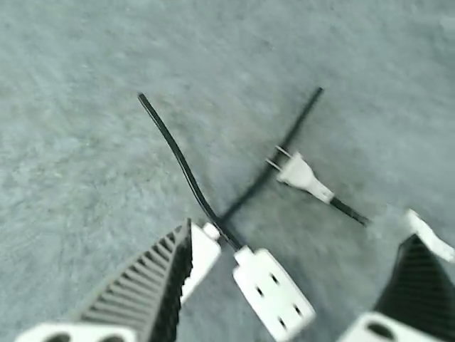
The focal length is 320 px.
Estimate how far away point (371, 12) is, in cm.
27.4
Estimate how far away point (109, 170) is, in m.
0.240
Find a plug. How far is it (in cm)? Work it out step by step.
Location: (283, 309)
Opposite edges: (250, 305), (289, 276)
Span in the image = √((289 - 250)² + (305 - 276)²) = 49 px
Real span ≈ 2.9 cm
Distance = focal length · real span / span in the image = 320 · 2.9 / 49 = 18.9 cm
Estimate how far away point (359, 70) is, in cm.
26.0
